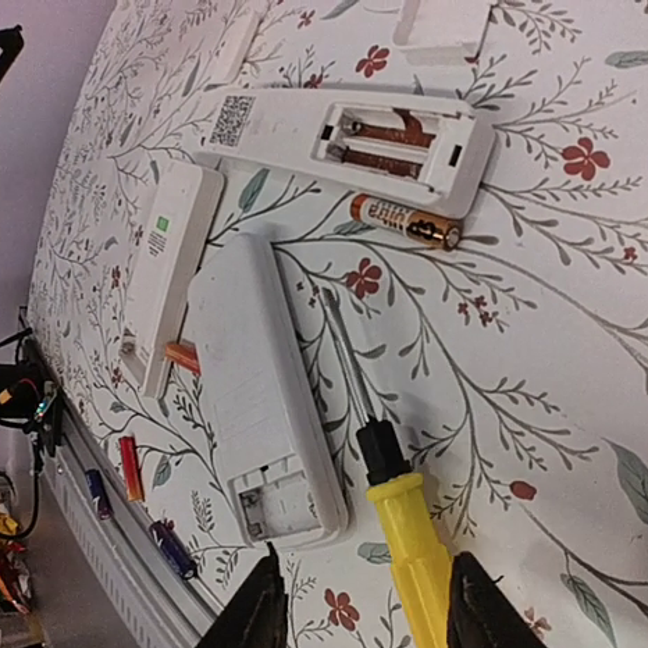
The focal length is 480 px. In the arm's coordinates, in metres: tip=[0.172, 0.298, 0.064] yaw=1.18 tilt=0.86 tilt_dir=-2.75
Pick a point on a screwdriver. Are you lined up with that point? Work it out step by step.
Screwdriver: pixel (420, 559)
Where the gripper would land if lowered vertically: (483, 515)
Error right in the picture ≈ -0.013 m
Error up in the picture ≈ -0.012 m
Picture right, in the arm's axes = (cos(yaw), sin(yaw)) = (cos(1.18), sin(1.18)) = (0.381, 0.925)
Picture up, in the arm's axes = (-sin(yaw), cos(yaw)) = (-0.925, 0.381)
Move = error right · picture right + error up · picture up = -0.013 · (0.381, 0.925) + (-0.012) · (-0.925, 0.381) = (0.006, -0.017) m
New position = tip + move = (0.172, 0.298) + (0.006, -0.017) = (0.178, 0.281) m
Distance to move = √(0.006² + (-0.017)²) = 0.018 m
Lined up (within 0.02 m)? 0.018 < 0.02, so yes
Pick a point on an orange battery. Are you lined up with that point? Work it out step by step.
Orange battery: pixel (127, 444)
Where the gripper would land if lowered vertically: (483, 515)
Error right in the picture ≈ -0.244 m
Error up in the picture ≈ 0.005 m
Picture right, in the arm's axes = (cos(yaw), sin(yaw)) = (cos(1.18), sin(1.18)) = (0.381, 0.925)
Picture up, in the arm's axes = (-sin(yaw), cos(yaw)) = (-0.925, 0.381)
Move = error right · picture right + error up · picture up = -0.244 · (0.381, 0.925) + 0.005 · (-0.925, 0.381) = (-0.098, -0.224) m
New position = tip + move = (0.172, 0.298) + (-0.098, -0.224) = (0.074, 0.074) m
Distance to move = √((-0.098)² + (-0.224)²) = 0.244 m
Lined up (within 0.02 m)? 0.244 ≥ 0.02, so no
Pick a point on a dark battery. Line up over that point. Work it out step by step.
Dark battery: pixel (170, 545)
Where the gripper would land if lowered vertically: (483, 515)
Error right in the picture ≈ -0.188 m
Error up in the picture ≈ -0.050 m
Picture right, in the arm's axes = (cos(yaw), sin(yaw)) = (cos(1.18), sin(1.18)) = (0.381, 0.925)
Picture up, in the arm's axes = (-sin(yaw), cos(yaw)) = (-0.925, 0.381)
Move = error right · picture right + error up · picture up = -0.188 · (0.381, 0.925) + (-0.050) · (-0.925, 0.381) = (-0.025, -0.193) m
New position = tip + move = (0.172, 0.298) + (-0.025, -0.193) = (0.147, 0.105) m
Distance to move = √((-0.025)² + (-0.193)²) = 0.195 m
Lined up before the move (within 0.02 m)? 0.195 ≥ 0.02, so no
